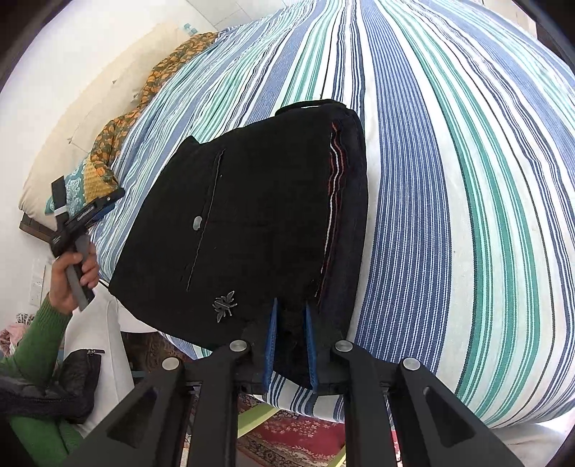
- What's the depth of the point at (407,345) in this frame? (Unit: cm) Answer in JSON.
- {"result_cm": 11.1}
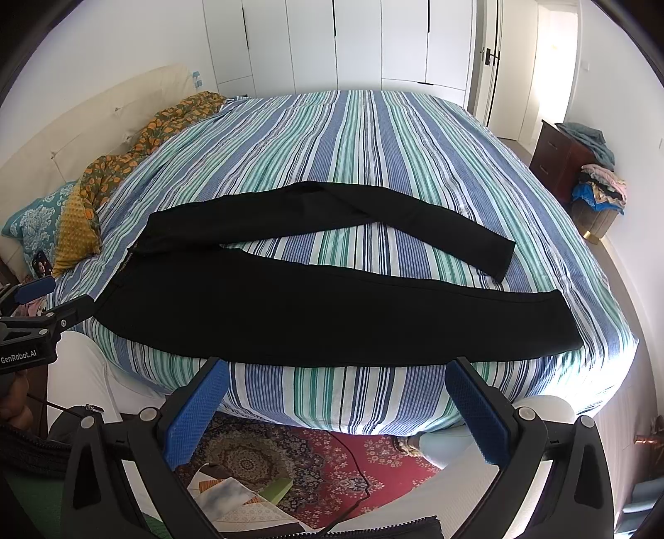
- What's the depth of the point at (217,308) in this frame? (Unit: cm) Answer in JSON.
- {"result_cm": 37.3}
